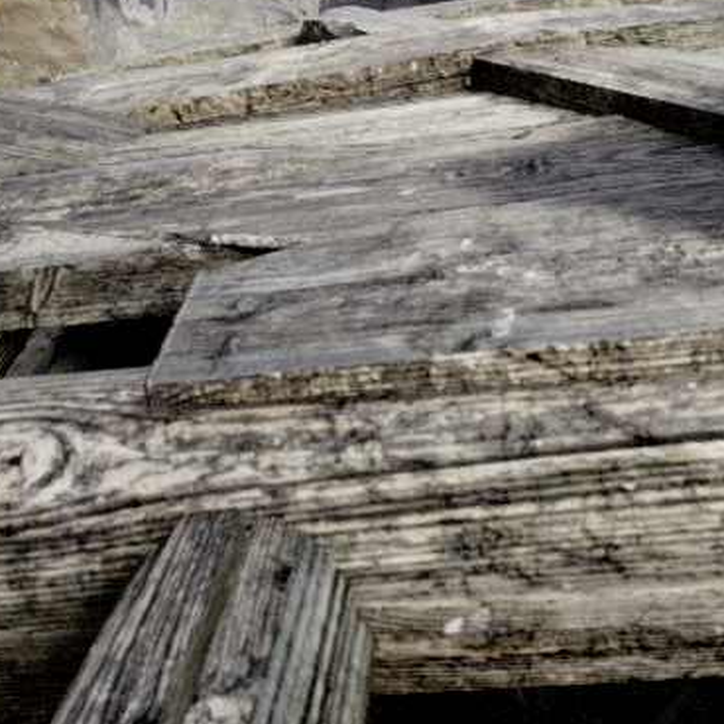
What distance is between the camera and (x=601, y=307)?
2.55 feet

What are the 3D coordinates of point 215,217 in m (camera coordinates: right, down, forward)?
(-0.30, -0.29, 1.28)

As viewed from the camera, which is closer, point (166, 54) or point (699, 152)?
point (699, 152)

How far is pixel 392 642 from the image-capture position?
0.70 metres

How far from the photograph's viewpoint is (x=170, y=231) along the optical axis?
48.8 inches

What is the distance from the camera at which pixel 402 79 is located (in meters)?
2.00

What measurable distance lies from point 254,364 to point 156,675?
358mm

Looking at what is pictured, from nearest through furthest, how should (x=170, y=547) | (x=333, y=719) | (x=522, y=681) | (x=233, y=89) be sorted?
(x=333, y=719), (x=170, y=547), (x=522, y=681), (x=233, y=89)

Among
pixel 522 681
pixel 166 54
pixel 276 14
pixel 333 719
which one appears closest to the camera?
pixel 333 719

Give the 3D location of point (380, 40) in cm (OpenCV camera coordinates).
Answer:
(6, -113, 225)

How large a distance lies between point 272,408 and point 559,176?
822 millimetres

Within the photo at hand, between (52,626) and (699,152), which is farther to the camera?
(699,152)

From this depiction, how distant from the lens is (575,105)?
164 centimetres

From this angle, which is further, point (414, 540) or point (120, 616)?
point (414, 540)

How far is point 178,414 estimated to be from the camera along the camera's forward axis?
2.50 feet

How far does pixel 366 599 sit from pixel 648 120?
50.7 inches

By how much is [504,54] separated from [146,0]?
159 ft

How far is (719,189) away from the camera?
3.39 feet

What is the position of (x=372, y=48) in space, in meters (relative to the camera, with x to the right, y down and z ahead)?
(0.03, -1.06, 2.17)

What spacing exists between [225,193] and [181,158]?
27 cm

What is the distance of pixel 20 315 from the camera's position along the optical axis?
4.22ft

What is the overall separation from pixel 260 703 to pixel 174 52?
13.4ft

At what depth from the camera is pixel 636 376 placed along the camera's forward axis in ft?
2.41
